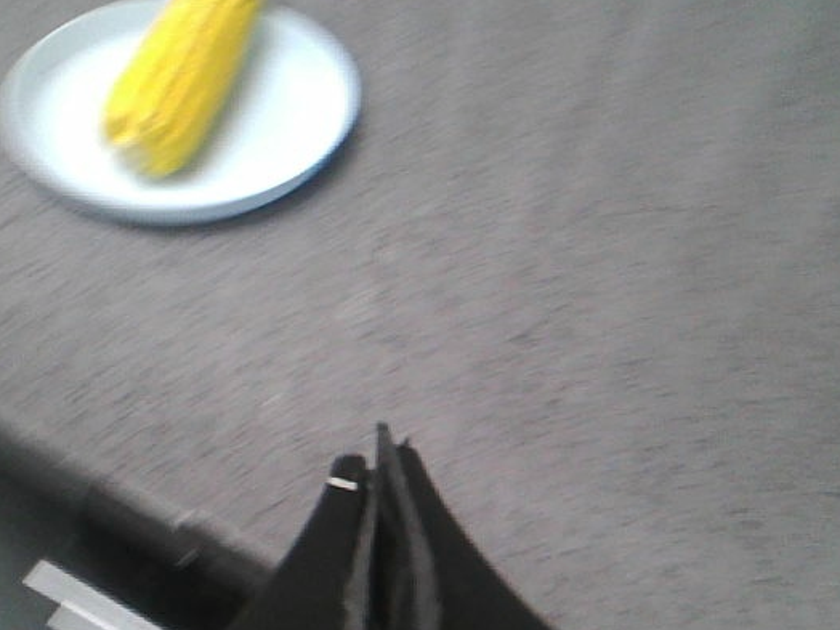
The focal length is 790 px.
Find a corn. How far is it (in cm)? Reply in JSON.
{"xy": [169, 95], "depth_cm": 39.0}
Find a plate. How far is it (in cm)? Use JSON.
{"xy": [294, 106], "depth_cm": 45.7}
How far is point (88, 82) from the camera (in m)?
0.45
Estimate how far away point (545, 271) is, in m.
0.40
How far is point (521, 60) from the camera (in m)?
0.52
